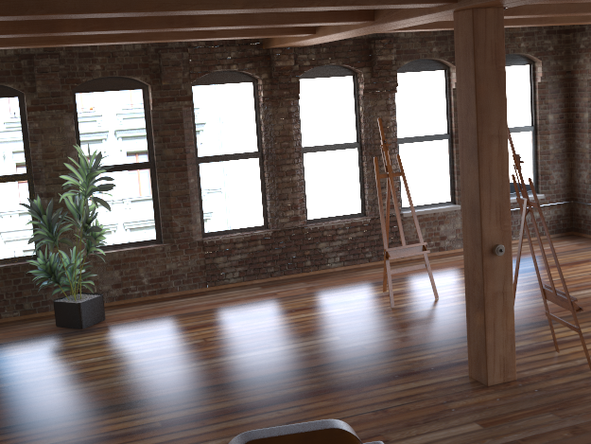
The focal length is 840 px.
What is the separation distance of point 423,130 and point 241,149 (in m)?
2.76

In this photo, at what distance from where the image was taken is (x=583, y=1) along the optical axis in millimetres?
7052

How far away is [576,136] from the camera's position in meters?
12.7

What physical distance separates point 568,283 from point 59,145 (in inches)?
251

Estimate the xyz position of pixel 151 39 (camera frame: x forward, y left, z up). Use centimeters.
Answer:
(852, 146, 186)

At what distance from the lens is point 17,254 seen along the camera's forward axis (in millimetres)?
10317

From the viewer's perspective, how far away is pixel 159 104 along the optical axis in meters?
10.5

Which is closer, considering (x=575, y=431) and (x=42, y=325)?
(x=575, y=431)

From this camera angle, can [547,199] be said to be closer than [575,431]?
No

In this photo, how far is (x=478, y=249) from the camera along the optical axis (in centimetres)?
681

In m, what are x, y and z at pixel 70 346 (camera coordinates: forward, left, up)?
(8.97, 2.38, -1.32)

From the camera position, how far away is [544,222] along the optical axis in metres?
6.90

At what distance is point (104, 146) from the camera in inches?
415

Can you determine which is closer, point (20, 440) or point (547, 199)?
point (20, 440)

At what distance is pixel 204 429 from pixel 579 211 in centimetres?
832

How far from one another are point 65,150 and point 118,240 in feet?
4.40

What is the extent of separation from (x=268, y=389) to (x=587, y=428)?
8.71ft

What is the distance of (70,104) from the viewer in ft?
33.2

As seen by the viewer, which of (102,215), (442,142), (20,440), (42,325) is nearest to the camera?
(20,440)

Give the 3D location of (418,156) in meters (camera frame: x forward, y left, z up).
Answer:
(12.11, -1.79, 0.95)

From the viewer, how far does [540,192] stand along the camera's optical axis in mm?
12860

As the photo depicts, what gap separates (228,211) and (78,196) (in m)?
2.02

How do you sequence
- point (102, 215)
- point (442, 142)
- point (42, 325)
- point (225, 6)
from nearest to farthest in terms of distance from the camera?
point (225, 6)
point (42, 325)
point (102, 215)
point (442, 142)
